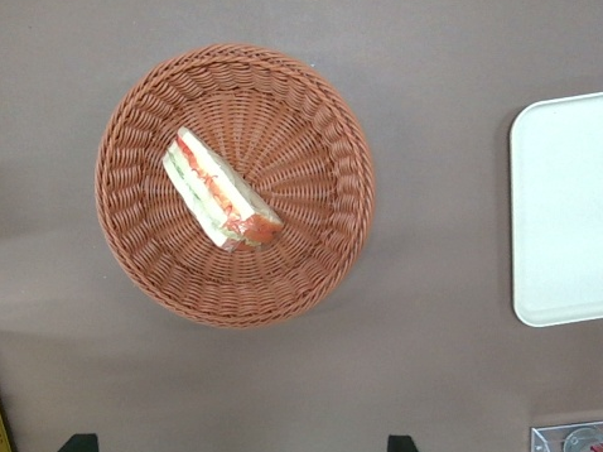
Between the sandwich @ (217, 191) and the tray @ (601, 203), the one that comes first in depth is the sandwich.
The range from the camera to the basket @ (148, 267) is 54.8cm.
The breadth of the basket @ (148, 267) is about 28.9cm.
